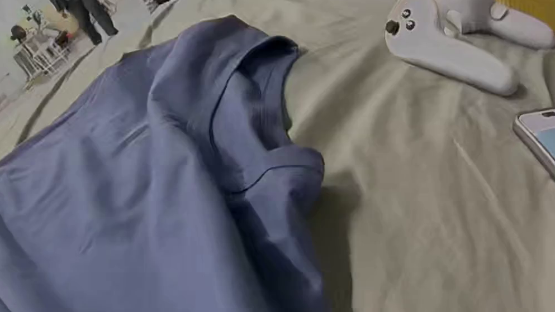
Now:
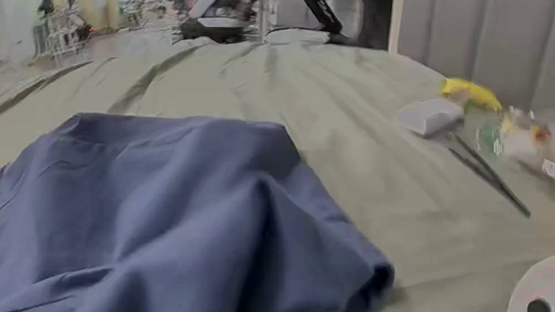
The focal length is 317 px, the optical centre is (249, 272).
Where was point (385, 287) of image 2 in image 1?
[294, 48]
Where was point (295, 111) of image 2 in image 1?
[251, 10]
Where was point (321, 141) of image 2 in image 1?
[267, 17]
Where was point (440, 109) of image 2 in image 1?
out of view
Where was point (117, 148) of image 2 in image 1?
[151, 58]
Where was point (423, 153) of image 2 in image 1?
out of view
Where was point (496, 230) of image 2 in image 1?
[386, 15]
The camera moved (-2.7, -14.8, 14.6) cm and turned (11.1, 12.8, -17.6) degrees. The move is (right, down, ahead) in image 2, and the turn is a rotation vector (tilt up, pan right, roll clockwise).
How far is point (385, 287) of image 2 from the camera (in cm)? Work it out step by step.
In image 1: (294, 48)
Lens distortion: too large to triangulate
Depth ≈ 13.8 cm
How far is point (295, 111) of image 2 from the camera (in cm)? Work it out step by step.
In image 1: (251, 10)
Lens distortion: too large to triangulate
Depth ≈ 30.6 cm
